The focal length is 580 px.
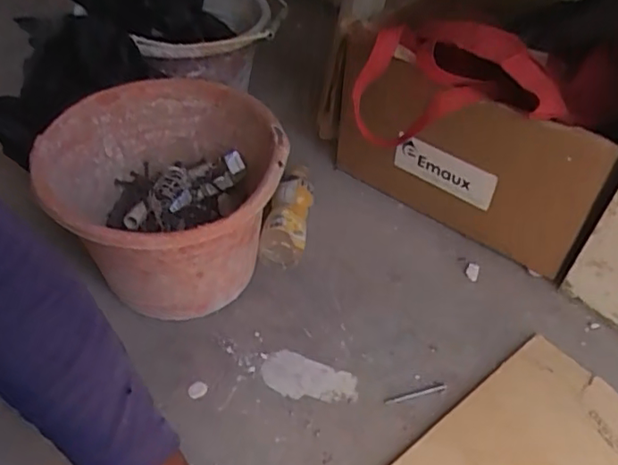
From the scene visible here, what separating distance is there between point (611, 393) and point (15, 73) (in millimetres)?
993

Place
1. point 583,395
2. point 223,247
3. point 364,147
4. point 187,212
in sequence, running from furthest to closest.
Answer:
point 364,147
point 187,212
point 583,395
point 223,247

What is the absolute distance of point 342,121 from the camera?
0.787 metres

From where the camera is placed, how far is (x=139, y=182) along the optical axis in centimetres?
75.3

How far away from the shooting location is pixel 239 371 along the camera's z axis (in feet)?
2.162

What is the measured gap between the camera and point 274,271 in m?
0.758

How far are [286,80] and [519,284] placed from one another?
48.1 centimetres

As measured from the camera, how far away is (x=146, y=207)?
72.9cm

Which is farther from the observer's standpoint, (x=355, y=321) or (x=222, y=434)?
(x=355, y=321)

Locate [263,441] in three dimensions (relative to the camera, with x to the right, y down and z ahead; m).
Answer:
(-0.047, 0.218, 0.607)

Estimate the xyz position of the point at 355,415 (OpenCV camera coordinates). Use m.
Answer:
(0.051, 0.199, 0.632)

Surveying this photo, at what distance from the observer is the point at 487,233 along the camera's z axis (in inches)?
31.40

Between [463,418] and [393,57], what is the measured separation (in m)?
0.425

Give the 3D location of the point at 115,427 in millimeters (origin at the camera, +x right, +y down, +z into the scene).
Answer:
(-119, 120, 357)

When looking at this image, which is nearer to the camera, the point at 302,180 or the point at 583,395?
the point at 583,395

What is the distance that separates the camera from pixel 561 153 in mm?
658

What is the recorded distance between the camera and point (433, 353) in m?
0.692

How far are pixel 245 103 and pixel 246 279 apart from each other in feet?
0.716

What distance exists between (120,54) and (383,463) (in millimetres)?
584

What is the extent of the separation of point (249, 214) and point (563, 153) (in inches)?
14.29

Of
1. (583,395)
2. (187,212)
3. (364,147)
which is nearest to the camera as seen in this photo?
(583,395)

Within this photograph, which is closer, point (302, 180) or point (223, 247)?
point (223, 247)

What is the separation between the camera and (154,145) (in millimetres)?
752
